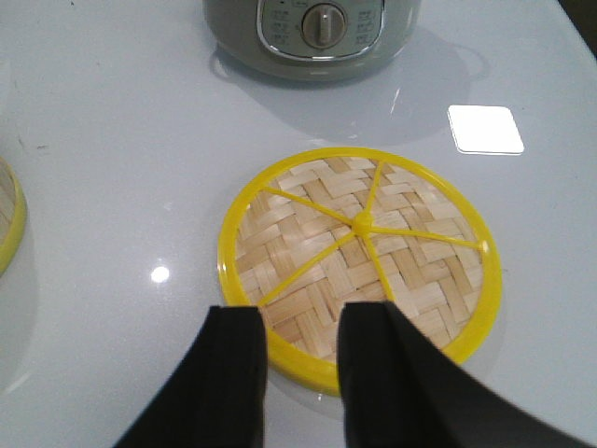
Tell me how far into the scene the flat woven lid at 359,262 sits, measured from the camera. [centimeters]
Depth: 33.1 cm.
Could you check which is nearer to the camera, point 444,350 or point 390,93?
Pretty sure it's point 444,350.
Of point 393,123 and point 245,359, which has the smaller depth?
Point 245,359 is the nearer one.
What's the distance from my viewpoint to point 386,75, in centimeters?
Estimated at 53.2 cm.
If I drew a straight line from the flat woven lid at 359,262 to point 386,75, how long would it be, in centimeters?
I get 28.6 cm.
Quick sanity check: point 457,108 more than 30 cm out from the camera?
Yes
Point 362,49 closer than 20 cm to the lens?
No
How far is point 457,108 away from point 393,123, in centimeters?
7.8 cm
